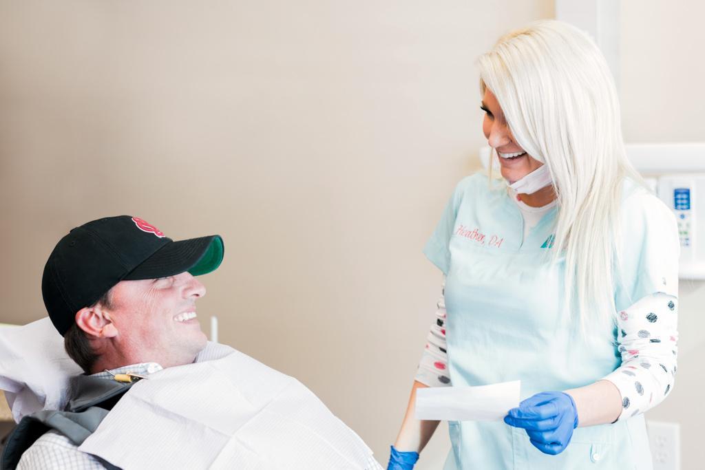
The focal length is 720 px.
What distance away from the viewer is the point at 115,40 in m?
2.41

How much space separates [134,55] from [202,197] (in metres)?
0.53

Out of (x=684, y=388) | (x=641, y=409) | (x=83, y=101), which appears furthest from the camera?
(x=83, y=101)

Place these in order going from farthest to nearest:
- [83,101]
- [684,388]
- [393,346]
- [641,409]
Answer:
[83,101] > [393,346] > [684,388] > [641,409]

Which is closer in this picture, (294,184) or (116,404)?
(116,404)

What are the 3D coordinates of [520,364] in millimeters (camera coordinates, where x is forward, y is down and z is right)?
(1291, 233, 303)

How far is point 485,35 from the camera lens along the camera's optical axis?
1925mm

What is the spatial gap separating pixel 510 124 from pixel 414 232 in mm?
856

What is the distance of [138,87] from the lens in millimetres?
2398

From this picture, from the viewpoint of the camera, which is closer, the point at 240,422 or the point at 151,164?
the point at 240,422

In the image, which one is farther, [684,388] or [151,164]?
[151,164]

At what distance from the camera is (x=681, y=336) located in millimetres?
1743

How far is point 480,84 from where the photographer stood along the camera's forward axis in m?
1.33

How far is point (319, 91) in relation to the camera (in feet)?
7.04

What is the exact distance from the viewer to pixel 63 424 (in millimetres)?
1134

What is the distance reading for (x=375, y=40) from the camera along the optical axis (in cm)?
206

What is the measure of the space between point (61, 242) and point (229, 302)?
1.07 meters

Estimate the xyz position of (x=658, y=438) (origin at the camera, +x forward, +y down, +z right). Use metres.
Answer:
(1.79, 0.51, 0.77)

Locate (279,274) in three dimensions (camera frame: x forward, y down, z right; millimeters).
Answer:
(2254, 123, -231)

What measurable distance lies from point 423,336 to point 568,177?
94 cm

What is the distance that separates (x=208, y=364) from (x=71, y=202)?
58.6 inches

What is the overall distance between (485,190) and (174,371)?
701 millimetres

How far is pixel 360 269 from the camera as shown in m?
2.13
